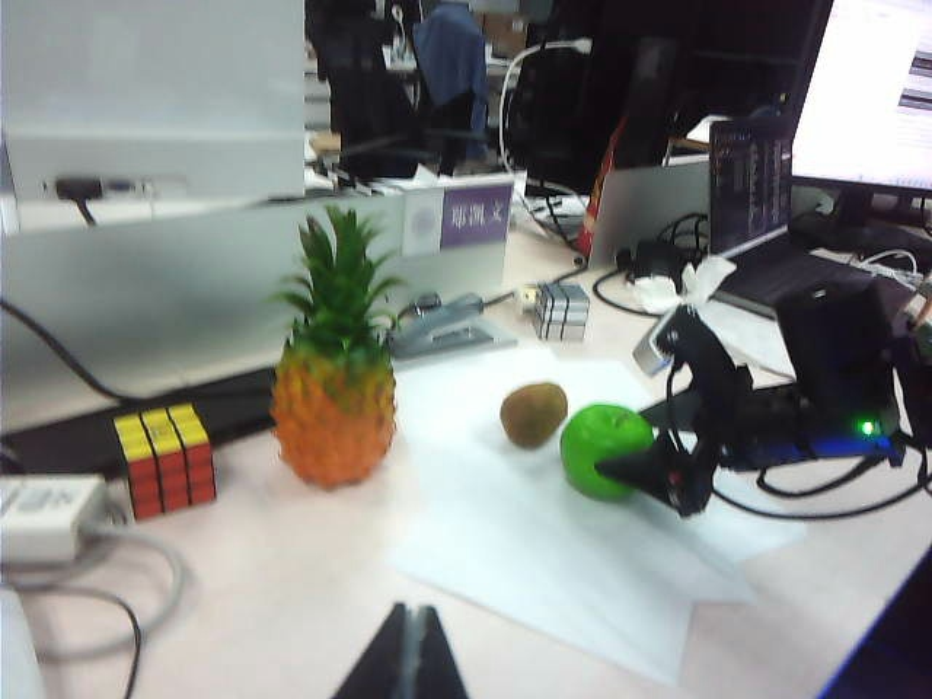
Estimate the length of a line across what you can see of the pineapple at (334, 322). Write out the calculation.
Actual span ≈ 22.0 cm
Endpoints: (330, 487), (338, 210)
Span in pixels = √((338 − 330)² + (487 − 210)²) = 277 px
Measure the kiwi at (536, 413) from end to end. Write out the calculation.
Actual span ≈ 6.5 cm
Endpoints: (504, 430), (565, 399)
Span in pixels = √((565 − 504)² + (430 − 399)²) = 68 px
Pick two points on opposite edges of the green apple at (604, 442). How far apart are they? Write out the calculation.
Actual span ≈ 8.0 cm
Endpoints: (582, 493), (620, 407)
Span in pixels = √((620 − 582)² + (493 − 407)²) = 94 px
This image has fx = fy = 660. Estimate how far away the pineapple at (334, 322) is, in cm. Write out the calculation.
Depth = focal length × actual span ÷ span in pixels = 660 × 22.0 ÷ 277 = 52.4 cm
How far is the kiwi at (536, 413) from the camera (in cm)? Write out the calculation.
Depth = focal length × actual span ÷ span in pixels = 660 × 6.5 ÷ 68 = 63.1 cm
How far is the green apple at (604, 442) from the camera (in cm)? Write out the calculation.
Depth = focal length × actual span ÷ span in pixels = 660 × 8.0 ÷ 94 = 56.2 cm
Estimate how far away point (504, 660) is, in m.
0.41
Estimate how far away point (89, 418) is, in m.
0.59
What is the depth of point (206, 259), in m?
0.66
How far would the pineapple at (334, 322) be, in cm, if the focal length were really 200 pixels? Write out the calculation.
Depth = focal length × actual span ÷ span in pixels = 200 × 22.0 ÷ 277 = 15.9 cm
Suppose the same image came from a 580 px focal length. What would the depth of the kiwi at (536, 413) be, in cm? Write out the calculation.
Depth = focal length × actual span ÷ span in pixels = 580 × 6.5 ÷ 68 = 55.4 cm
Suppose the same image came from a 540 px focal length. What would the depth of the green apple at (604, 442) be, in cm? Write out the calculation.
Depth = focal length × actual span ÷ span in pixels = 540 × 8.0 ÷ 94 = 46.0 cm
